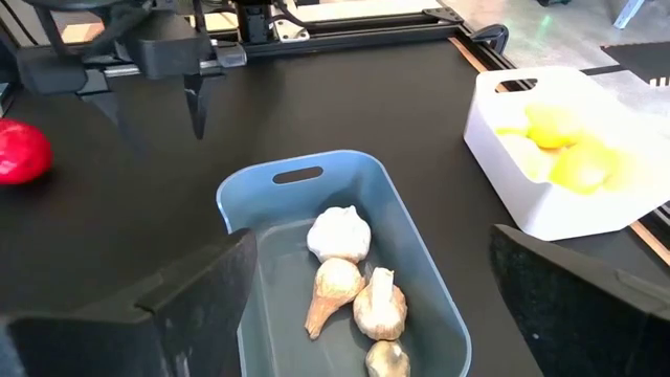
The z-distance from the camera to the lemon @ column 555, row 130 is 40.5 cm.
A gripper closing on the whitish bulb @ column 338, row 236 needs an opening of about 5.6 cm.
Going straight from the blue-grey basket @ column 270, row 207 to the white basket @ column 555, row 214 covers 27.0 cm.
